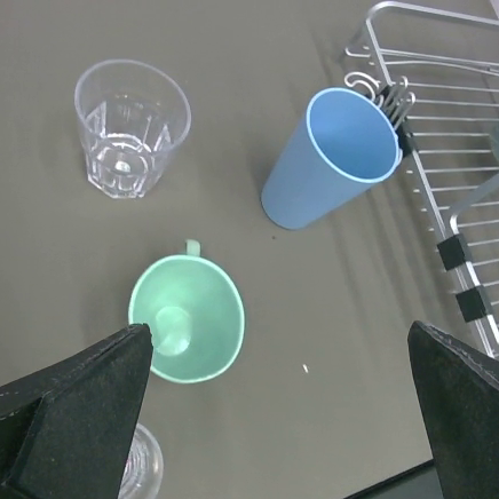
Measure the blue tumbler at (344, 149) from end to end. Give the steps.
Physical size: about 13.1 cm
Edges: (301, 227), (371, 102)
Size in the image = sqrt((371 - 301)^2 + (227 - 102)^2) = 143 px
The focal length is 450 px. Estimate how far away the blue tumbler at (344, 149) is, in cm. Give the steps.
Depth = focal length * physical size / size in the image = 450 * 13.1 / 143 = 41.2 cm
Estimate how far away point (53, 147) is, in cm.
38.6
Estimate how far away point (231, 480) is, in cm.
36.2
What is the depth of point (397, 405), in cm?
44.7
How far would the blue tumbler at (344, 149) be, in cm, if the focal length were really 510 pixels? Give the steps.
Depth = focal length * physical size / size in the image = 510 * 13.1 / 143 = 46.7 cm
